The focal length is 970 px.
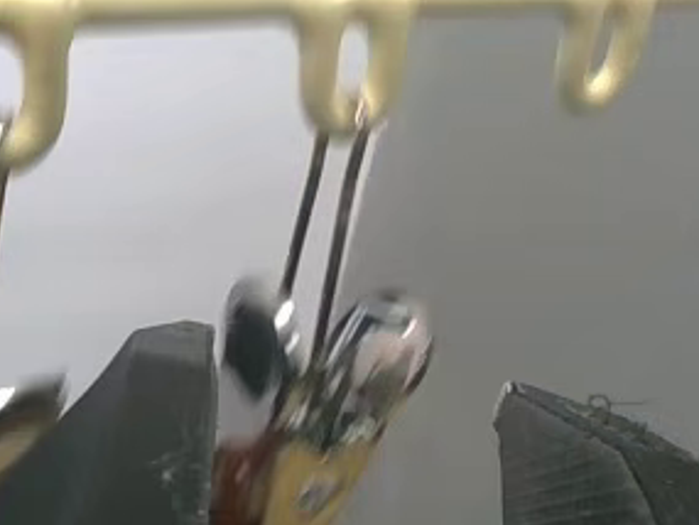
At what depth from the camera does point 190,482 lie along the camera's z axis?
7.2cm

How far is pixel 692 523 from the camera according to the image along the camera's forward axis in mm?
74

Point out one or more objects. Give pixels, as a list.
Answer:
- silver clips (302,457)

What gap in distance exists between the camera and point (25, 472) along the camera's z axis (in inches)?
2.85

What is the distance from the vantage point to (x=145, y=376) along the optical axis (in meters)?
0.086
